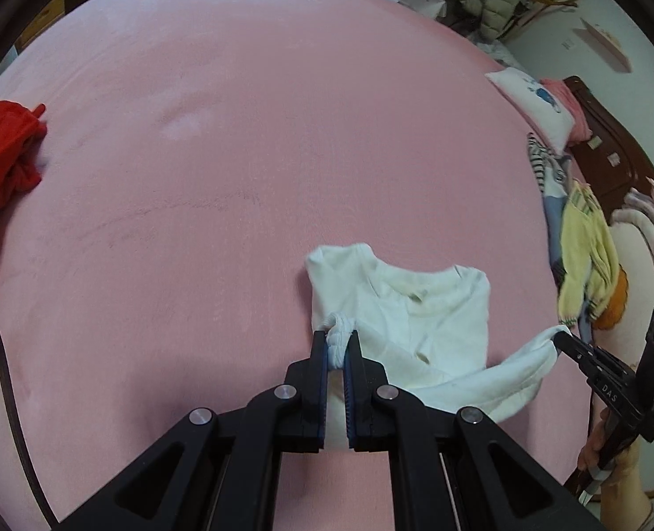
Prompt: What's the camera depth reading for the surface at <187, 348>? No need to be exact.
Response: ~18 cm

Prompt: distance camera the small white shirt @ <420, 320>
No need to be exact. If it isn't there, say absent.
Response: ~25 cm

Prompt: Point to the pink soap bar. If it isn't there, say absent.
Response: absent

